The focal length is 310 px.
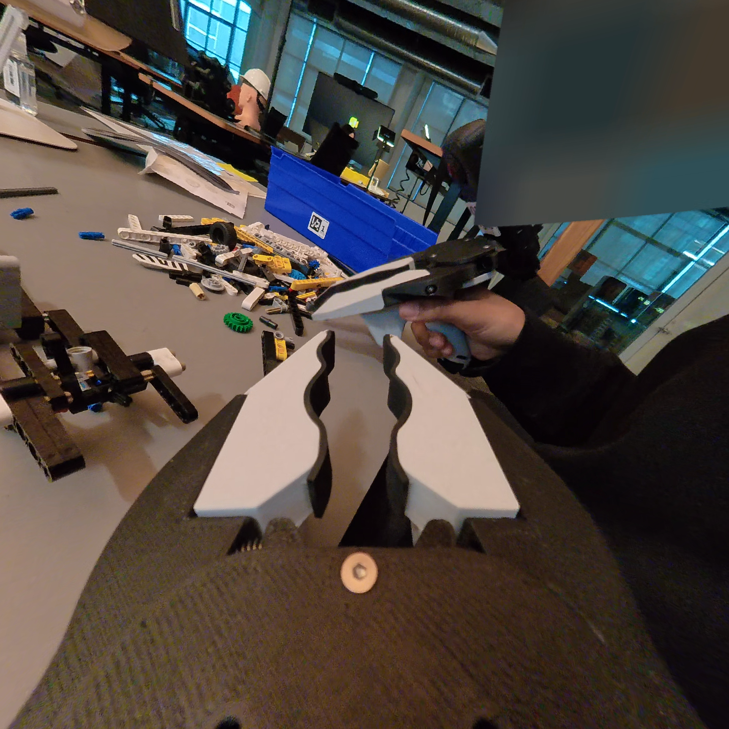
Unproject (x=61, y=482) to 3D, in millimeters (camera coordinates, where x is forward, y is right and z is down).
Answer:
(115, -114, 44)

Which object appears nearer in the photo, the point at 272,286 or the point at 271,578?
the point at 271,578

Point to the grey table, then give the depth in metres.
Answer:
[118, 300], 0.207 metres

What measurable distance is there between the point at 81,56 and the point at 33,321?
560.2 centimetres

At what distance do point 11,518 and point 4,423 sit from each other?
0.034 meters

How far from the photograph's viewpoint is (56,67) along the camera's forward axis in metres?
3.511

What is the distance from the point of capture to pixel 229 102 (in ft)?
7.115

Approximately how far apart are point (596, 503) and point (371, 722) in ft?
0.657

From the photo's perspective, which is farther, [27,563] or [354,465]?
[354,465]

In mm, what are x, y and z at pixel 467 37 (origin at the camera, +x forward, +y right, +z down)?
(3947, 1335, -4216)

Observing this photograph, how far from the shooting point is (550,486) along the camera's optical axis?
2.70 inches

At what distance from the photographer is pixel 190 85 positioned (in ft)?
6.483

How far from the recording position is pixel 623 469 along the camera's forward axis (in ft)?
0.590

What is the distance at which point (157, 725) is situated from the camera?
0.120 feet

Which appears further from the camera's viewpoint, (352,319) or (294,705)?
(352,319)

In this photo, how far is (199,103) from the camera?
2033mm

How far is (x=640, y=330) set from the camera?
4.041 meters

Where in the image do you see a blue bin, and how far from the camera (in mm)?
(335, 221), 510 mm

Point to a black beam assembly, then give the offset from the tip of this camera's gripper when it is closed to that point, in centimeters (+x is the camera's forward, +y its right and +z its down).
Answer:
(59, 378), offset (-4.3, -10.9, 2.0)

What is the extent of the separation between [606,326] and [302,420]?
5611 mm
